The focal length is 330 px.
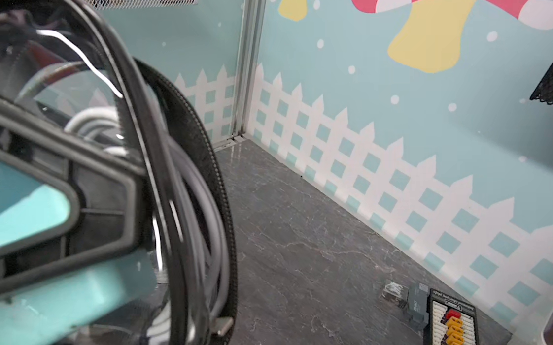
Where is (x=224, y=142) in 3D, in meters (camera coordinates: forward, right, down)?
(0.818, -0.132, -0.068)

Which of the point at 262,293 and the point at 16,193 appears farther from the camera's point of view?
the point at 262,293

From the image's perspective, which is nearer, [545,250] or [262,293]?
[262,293]

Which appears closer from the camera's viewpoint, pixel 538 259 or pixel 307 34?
pixel 538 259

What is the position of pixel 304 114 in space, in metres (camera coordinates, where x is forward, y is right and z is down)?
(0.772, 0.056, -0.118)

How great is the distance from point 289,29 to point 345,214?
14.90 inches

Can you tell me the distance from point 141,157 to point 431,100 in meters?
0.60

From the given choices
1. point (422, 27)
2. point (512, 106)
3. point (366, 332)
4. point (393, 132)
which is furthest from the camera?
point (393, 132)

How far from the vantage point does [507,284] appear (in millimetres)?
577

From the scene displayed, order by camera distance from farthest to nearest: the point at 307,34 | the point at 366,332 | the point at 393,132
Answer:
the point at 307,34 > the point at 393,132 > the point at 366,332

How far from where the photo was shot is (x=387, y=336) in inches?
19.35

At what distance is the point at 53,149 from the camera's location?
63mm

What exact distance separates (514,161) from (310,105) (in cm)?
36.7

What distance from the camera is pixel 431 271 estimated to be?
658 mm

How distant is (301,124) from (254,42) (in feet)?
0.68

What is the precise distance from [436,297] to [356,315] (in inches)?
5.29

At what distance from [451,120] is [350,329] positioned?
0.34 metres

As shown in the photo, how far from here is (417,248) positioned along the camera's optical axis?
2.184 ft

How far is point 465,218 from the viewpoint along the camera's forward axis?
0.60m

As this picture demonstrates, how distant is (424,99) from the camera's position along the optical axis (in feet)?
1.96

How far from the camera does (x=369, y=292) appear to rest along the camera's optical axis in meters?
0.55

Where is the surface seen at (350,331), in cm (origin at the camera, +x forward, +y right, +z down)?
(48.5, 10.6, 21.8)

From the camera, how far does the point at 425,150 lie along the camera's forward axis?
61.6 cm
